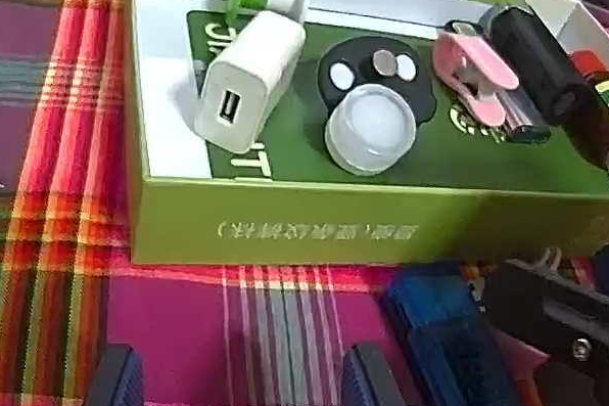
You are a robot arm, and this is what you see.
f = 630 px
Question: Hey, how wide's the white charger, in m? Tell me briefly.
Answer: Close to 0.023 m.

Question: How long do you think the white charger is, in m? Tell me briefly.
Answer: Estimated 0.049 m.

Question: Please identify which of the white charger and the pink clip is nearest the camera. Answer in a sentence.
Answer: That's the white charger.

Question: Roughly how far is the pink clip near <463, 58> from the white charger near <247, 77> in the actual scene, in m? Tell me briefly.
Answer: Roughly 0.118 m in a straight line.

